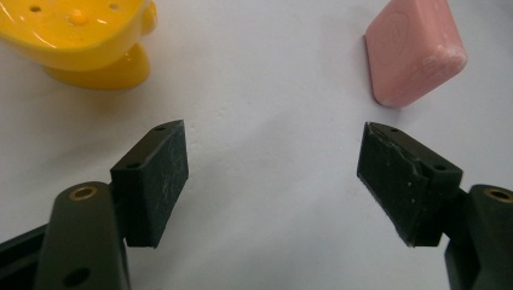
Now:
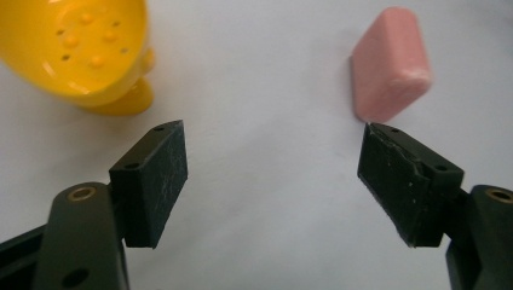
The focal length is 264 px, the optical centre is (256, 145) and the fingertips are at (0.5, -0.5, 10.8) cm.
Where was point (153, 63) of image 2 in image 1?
[155, 22]
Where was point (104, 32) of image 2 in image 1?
out of view
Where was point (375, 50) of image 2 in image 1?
[399, 26]
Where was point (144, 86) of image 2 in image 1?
[139, 54]
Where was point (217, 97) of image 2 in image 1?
[223, 72]
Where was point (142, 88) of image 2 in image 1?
[136, 57]
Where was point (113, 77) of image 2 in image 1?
[101, 37]
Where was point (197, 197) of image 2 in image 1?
[198, 195]
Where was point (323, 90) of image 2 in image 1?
[339, 70]
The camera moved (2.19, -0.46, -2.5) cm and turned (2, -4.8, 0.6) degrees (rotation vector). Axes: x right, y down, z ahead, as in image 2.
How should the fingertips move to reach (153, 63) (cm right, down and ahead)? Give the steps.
Match in image 1: (155, 22)
Lens distortion: small
Without the rotation = (155, 22) rotated by (-2, 4.8, -0.6) degrees = (180, 37)
Parallax in x = 180 - 153 = 27 px
Pixels from centre = 180 - 256 = -76 px
Depth = (focal length * move right - pixels from centre * move ahead) / parallax = (264 * 2.19 - (-76) * (-2.5)) / 27 = (578.16 - 190) / 27 = 388.16 / 27 = 14.4 cm
Right of the camera = (x - centre x) * depth / focal length = (153 - 256) * 14.4 / 264 = -5.6 cm
Down from the camera = (y - centre y) * depth / focal length = (63 - 145) * 14.4 / 264 = -4.5 cm
Offset = (right, down, depth) - fingertips = (-5.6, -4.5, 14.4) - (0.5, -0.5, 10.8) = (-6.1, -4.0, 3.6) cm
If I closed now, would that point be between the fingertips? no
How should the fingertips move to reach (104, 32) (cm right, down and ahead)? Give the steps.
Match in image 1: out of view, so can't triangulate
Depth ≈ 16.6 cm
Right of the camera ≈ -9.7 cm
Down from the camera ≈ -7.2 cm
Offset = (right, down, depth) - fingertips = (-9.7, -7.2, 16.6) - (0.5, -0.5, 10.8) = (-10.2, -6.7, 5.8) cm
If I closed now, would that point be between the fingertips? no
